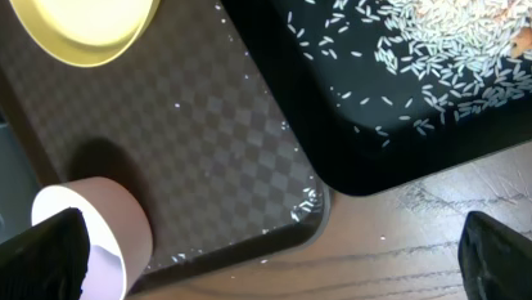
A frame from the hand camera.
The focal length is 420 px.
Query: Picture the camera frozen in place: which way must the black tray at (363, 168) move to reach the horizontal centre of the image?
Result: left
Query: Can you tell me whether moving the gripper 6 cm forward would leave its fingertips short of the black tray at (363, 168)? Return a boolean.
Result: true
